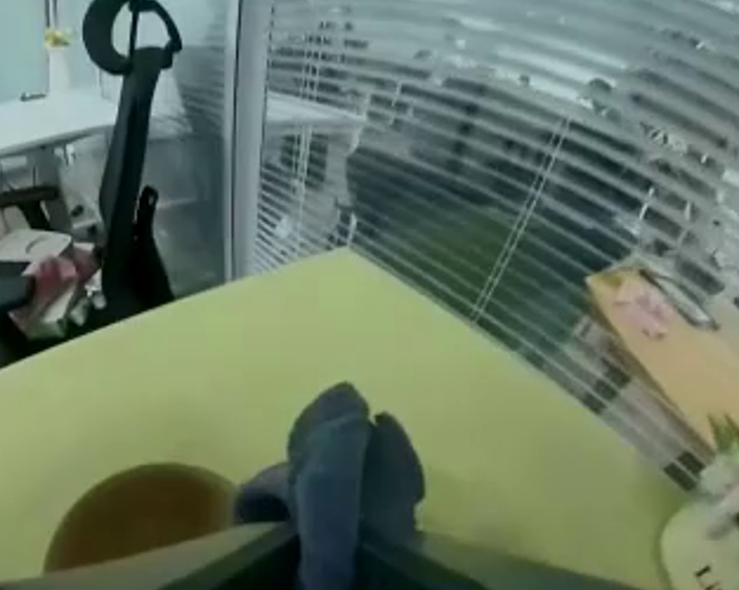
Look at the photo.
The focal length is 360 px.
Question: Along the viewing direction, how far away is the point at (x=374, y=317)?
Answer: Approximately 15.8 in.

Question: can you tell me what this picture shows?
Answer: a wrist camera view of a gripper with a dark blue-grey item over a table, with a round brown object nearby and window blinds and an office chair behind.

Question: Taking the spot at (x=331, y=506) as the reference, how far behind it is the point at (x=38, y=336) in depth?
Answer: Approximately 19.0 in.

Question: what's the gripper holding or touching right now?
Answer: it seems to be holding something soft and dark blue-grey, like a piece of fabric.

Question: how far between the spot at (x=331, y=506) and the point at (x=38, y=336)
Answer: Approximately 33.2 in.

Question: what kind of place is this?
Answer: it looks like an office, with a yellow-green tabletop next to a glass wall with blinds.

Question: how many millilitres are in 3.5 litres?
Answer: 3500 millilitres

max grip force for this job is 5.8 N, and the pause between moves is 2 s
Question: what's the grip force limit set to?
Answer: 5.8 N

